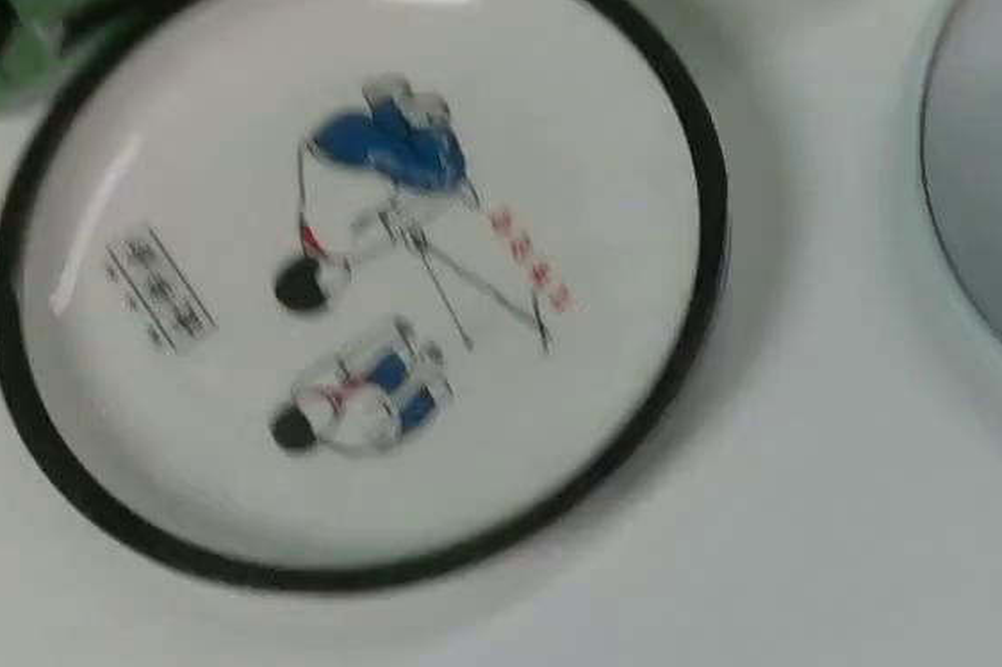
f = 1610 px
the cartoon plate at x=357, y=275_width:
7 inches
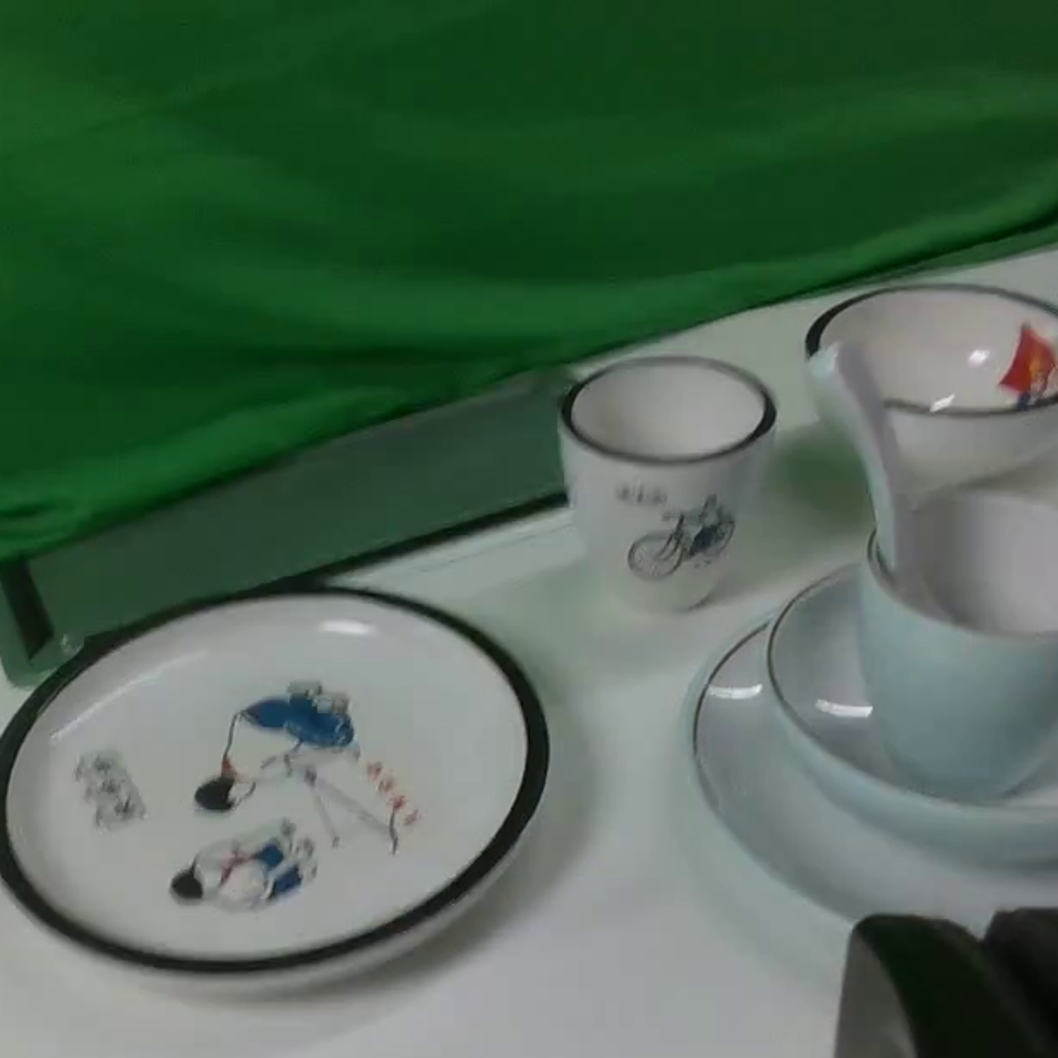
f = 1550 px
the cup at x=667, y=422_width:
3 inches
